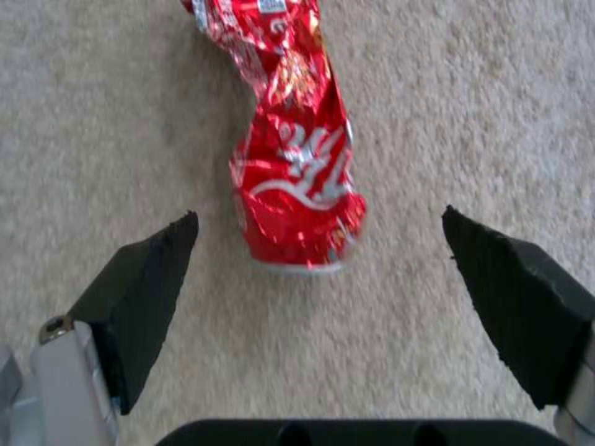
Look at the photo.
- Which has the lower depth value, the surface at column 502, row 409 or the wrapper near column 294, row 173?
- The wrapper near column 294, row 173
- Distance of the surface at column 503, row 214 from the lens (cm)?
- 21.3 centimetres
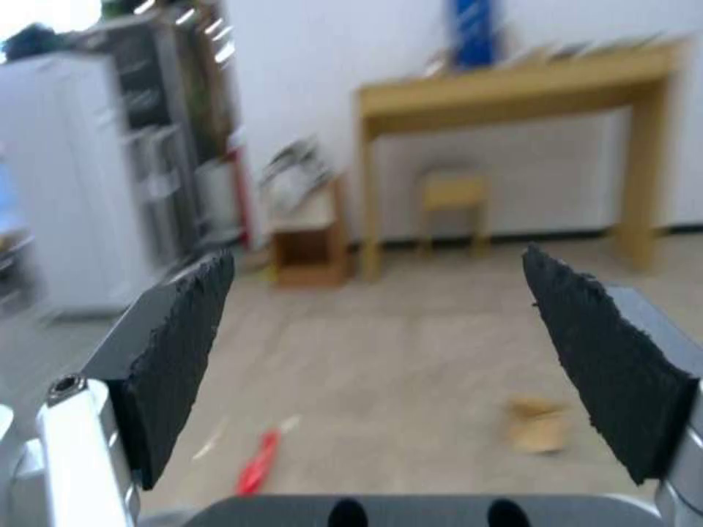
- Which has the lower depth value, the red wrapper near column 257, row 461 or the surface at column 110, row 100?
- The red wrapper near column 257, row 461
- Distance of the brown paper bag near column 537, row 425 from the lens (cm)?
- 100.8 centimetres
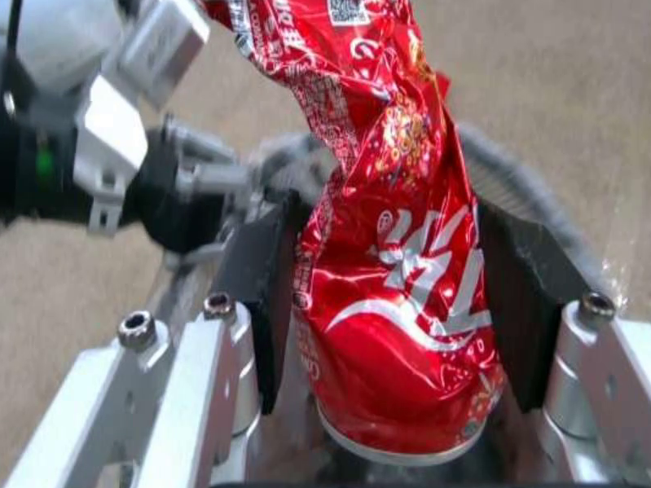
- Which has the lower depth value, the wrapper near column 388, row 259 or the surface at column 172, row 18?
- The wrapper near column 388, row 259
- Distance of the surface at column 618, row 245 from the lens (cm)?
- 64.6 centimetres
